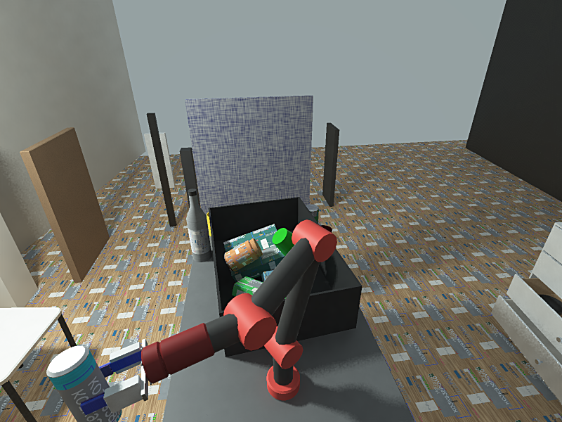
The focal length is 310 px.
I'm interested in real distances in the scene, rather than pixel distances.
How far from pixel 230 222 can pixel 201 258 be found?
0.670ft

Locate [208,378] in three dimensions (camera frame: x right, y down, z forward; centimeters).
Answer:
(-19.2, 44.0, 82.1)

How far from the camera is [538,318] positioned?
1680 mm

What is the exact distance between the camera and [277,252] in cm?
110.0

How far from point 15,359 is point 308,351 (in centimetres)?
142.0

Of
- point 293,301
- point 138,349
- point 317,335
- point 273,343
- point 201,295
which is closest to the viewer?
point 138,349

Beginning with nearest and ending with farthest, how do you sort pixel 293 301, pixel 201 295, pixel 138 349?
pixel 138 349, pixel 293 301, pixel 201 295

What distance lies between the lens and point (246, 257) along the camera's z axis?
3.374ft

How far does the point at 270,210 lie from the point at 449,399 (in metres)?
1.442

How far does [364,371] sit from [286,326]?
0.310 meters

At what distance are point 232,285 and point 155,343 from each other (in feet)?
2.118

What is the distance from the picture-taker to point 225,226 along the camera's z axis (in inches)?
53.50

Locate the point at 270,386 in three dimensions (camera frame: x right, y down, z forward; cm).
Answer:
(-2.5, 43.1, 76.4)

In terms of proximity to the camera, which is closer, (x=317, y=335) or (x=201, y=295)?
(x=317, y=335)

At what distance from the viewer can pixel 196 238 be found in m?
1.202

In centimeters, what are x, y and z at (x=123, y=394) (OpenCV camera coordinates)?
(-22.0, 25.5, 43.4)

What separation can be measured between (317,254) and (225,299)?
56.3 cm

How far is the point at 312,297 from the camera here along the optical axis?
0.851 meters

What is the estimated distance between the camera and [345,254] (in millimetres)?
2865

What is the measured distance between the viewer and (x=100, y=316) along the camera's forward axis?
2.239 metres

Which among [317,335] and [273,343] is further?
[317,335]

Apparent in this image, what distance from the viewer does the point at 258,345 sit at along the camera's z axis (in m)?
0.521
